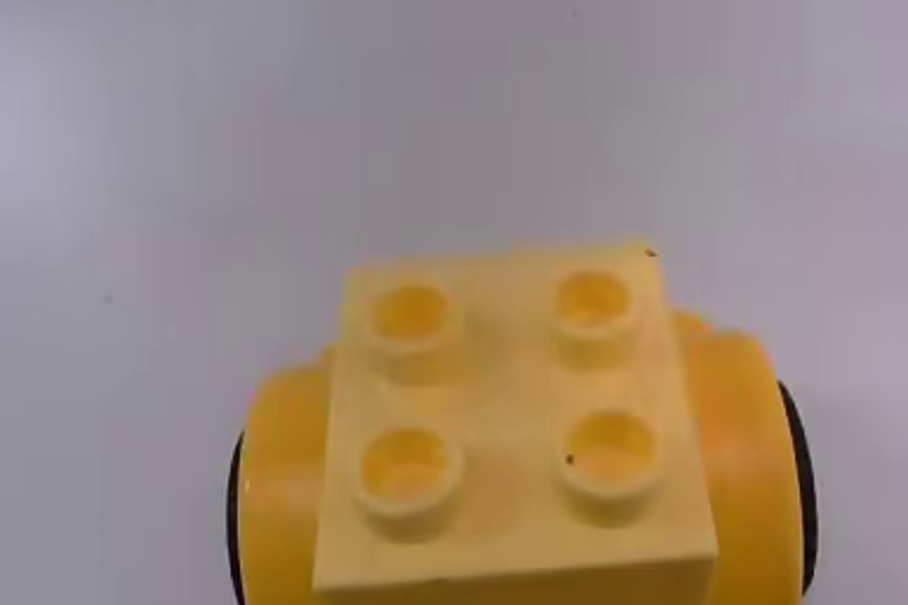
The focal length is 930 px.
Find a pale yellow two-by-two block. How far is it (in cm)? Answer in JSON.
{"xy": [513, 427], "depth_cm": 8.3}
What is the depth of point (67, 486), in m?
0.130
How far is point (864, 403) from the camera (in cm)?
13.1
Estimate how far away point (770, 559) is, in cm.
9.1
